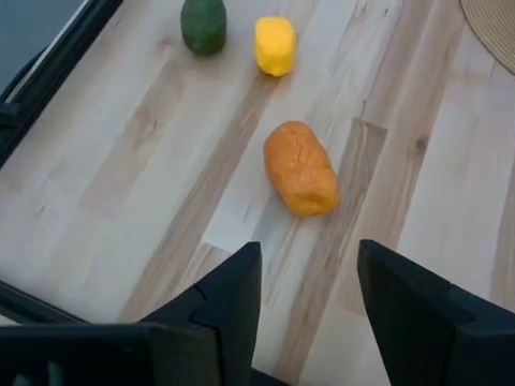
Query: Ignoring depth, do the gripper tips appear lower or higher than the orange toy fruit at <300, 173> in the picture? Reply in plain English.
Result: In the picture, the gripper tips appear lower than the orange toy fruit at <300, 173>.
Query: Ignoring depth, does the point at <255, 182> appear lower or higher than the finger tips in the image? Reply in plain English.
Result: The point at <255, 182> is higher in the image.
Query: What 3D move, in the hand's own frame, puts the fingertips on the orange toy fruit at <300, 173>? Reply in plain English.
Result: Using the gripper's own axes, the move from the fingertips to the orange toy fruit at <300, 173> is 1.0 centimetres right, 2.9 centimetres down and 19.4 centimetres forward.
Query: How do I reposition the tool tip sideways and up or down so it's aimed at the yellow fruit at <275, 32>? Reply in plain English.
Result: To aim the arm at the yellow fruit at <275, 32>, jog it 1.3 centimetres left and 9.3 centimetres up.
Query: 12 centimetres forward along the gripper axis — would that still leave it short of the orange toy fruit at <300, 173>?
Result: Yes.
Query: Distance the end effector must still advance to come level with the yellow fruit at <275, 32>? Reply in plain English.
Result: Depth-wise, along the approach, the yellow fruit at <275, 32> lies in front of the fingers by 30.1 centimetres.
